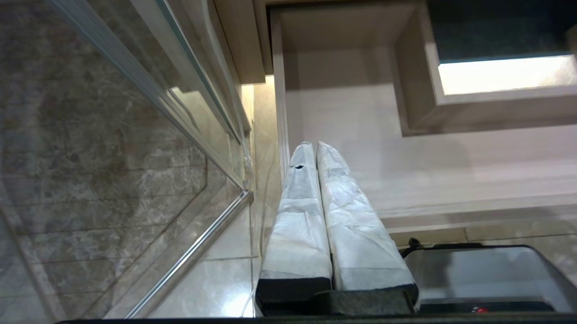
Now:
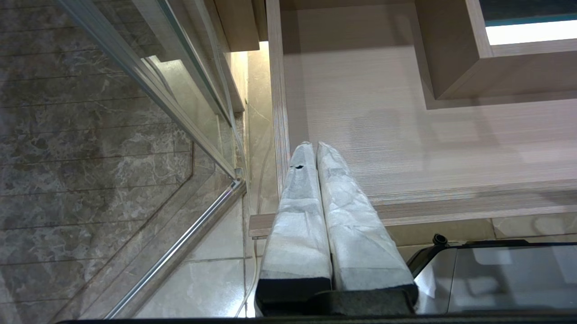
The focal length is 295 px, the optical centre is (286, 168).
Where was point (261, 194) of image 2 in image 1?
[266, 202]
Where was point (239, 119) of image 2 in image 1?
[247, 138]
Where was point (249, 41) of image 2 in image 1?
[257, 76]
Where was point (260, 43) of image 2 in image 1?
[266, 77]
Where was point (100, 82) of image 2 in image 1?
[124, 103]
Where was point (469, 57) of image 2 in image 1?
[431, 101]
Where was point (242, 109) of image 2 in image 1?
[249, 128]
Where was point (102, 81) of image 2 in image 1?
[125, 103]
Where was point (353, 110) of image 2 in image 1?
[342, 137]
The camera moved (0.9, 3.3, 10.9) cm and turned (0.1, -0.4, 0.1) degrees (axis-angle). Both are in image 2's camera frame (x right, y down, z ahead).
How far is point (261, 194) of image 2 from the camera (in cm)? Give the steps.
Same point in image 1: (266, 202)
Lens distortion: small
With the camera's turn undone = (266, 202) rotated by (-0.1, 0.4, -0.1) degrees = (268, 203)
Shift in y = 203 - 194 = 9 px, too small to triangulate
Depth by eye ≈ 68.4 cm
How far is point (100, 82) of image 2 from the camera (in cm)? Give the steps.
Same point in image 1: (124, 103)
Lens distortion: small
With the camera's turn undone = (124, 103) rotated by (-0.1, 0.4, -0.1) degrees = (127, 104)
Shift in x = 127 - 100 = 27 px
Pixels from centre = 127 - 286 = -159 px
Depth = (focal length * move right - pixels from centre * move ahead) / shift = (295 * 0.9 - (-159) * 10.9) / 27 = (265.5 - (-1733.1)) / 27 = 1998.6 / 27 = 74.0 cm
